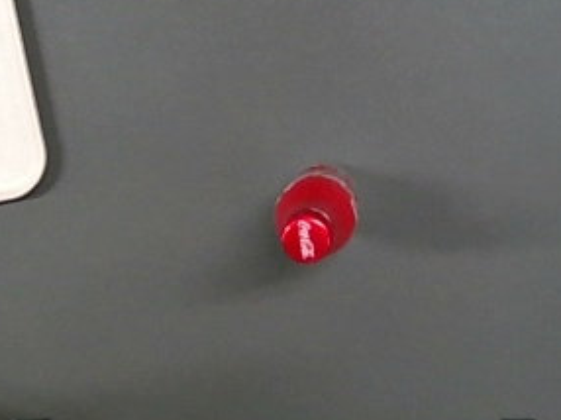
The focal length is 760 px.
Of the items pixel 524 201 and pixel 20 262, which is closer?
pixel 524 201

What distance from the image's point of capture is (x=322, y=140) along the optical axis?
0.58 metres

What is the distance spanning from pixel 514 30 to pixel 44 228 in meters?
0.40

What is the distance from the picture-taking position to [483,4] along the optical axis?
556 mm

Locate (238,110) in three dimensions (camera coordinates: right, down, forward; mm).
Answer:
(-32, -77, 587)

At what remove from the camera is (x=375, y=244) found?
1.938 feet

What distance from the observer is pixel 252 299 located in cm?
60.8

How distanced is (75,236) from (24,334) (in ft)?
0.31

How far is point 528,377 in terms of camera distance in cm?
59.2

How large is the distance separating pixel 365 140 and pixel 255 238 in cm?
11.6

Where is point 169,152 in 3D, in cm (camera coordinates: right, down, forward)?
(-8.7, -4.6, 59.8)

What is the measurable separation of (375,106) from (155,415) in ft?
1.00

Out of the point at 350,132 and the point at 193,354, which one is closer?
the point at 350,132

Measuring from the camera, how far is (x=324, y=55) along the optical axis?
57.4 centimetres

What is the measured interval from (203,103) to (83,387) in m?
0.25

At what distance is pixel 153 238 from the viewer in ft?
2.00

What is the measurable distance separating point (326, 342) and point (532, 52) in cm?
27.6

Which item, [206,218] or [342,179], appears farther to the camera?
[206,218]

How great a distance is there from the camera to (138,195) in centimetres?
60.6

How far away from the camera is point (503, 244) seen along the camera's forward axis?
1.902ft

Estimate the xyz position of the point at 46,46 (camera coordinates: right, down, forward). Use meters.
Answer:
(-0.184, -0.129, 0.597)
